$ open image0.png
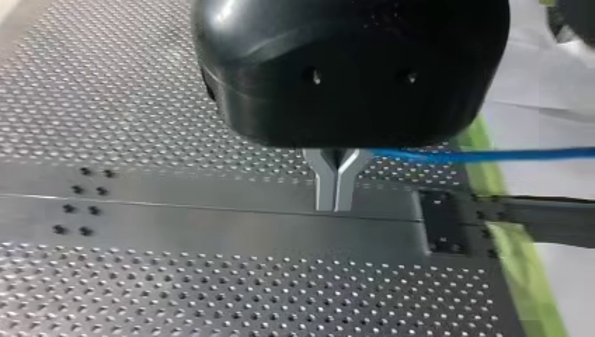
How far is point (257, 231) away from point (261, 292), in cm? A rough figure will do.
Around 8 cm.

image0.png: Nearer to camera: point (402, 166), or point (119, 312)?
Point (119, 312).

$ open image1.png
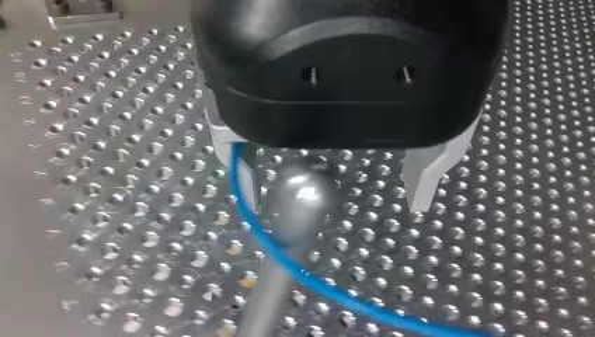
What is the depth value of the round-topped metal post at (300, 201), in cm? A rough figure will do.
Around 27 cm.

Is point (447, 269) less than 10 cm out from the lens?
No.

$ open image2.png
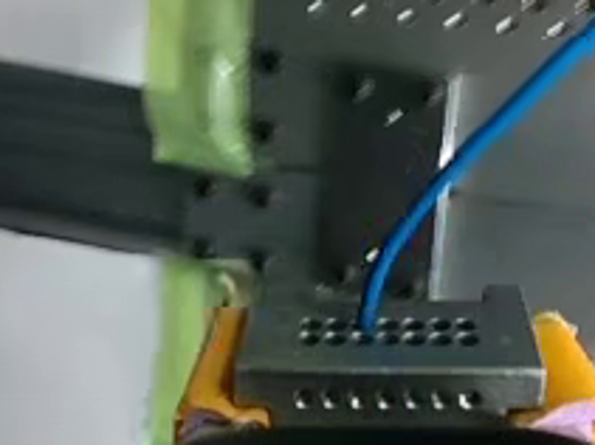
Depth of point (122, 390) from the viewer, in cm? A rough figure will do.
Around 44 cm.

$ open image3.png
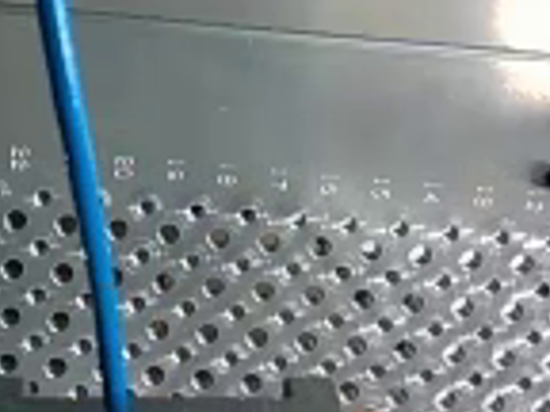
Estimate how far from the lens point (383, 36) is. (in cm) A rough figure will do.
Around 44 cm.

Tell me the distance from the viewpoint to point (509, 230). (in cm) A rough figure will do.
Around 46 cm.

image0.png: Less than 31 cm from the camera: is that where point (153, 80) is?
No.

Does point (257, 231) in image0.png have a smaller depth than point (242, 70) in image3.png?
No.

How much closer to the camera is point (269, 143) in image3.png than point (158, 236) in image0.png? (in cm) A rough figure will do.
7 cm.

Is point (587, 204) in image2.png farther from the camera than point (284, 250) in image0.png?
No.

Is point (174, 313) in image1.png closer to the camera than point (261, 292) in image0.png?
Yes.

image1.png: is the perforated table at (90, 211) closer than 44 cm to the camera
Yes.

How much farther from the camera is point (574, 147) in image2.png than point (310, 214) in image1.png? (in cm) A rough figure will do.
5 cm.

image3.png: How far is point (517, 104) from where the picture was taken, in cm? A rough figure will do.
Around 45 cm.

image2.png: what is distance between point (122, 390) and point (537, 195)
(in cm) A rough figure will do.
Around 23 cm.

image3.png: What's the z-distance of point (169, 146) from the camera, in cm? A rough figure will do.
Around 44 cm.

